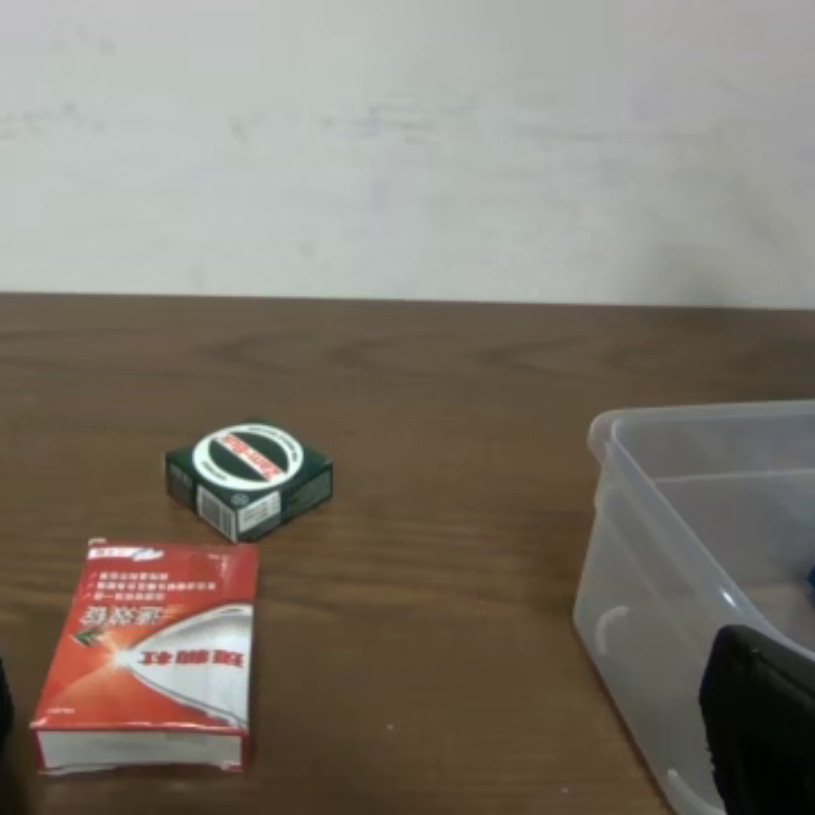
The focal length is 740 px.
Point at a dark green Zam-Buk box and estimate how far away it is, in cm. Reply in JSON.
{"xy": [245, 476], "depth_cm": 36.2}
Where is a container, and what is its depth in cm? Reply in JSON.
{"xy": [743, 485], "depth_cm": 31.5}
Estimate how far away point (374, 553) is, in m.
0.359
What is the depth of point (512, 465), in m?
0.428
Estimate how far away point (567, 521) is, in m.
0.387
